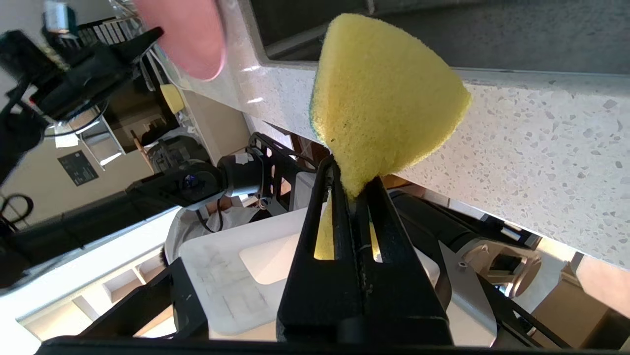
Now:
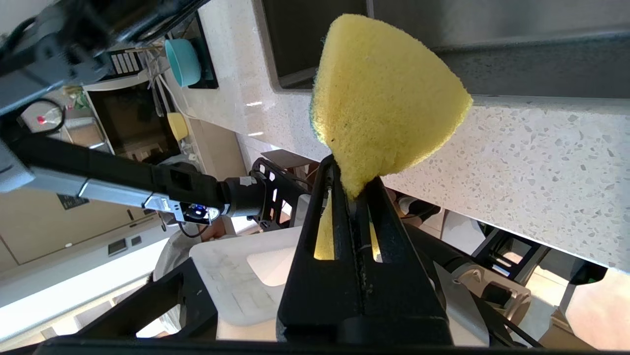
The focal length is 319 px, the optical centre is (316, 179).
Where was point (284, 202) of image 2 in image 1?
[283, 179]
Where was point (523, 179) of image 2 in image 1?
[541, 173]
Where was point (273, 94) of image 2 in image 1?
[260, 66]
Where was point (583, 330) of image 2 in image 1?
[593, 286]
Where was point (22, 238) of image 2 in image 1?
[40, 215]
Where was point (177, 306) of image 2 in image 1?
[171, 307]
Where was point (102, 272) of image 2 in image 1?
[120, 243]
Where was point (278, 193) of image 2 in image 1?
[276, 169]
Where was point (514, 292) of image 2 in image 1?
[524, 257]
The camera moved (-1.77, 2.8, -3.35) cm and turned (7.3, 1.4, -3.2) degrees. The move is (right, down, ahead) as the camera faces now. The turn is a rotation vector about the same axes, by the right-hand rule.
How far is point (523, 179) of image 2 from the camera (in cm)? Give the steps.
In image 1: (541, 173)
Lens distortion: small
Corrected for the turn = (541, 173) rotated by (-7.3, -1.4, 3.2) degrees = (530, 226)
Disparity in y = 226 - 179 = 47 px
Pixels from centre = 226 - 179 = 47 px
Depth = (focal length * move down - pixels from centre * move ahead) / disparity = (319 * 2.8 - 47 * (-3.35)) / 47 = (893.2 - (-157.45)) / 47 = 1050.65 / 47 = 22.4 cm
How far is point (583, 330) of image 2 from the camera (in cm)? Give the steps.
In image 1: (593, 286)
Lens distortion: small
Corrected for the turn = (593, 286) rotated by (-7.3, -1.4, 3.2) degrees = (587, 347)
Disparity in y = 347 - 330 = 17 px
Pixels from centre = 347 - 179 = 168 px
Depth = (focal length * move down - pixels from centre * move ahead) / disparity = (319 * 2.8 - 168 * (-3.35)) / 17 = (893.2 - (-562.8)) / 17 = 1456 / 17 = 85.6 cm
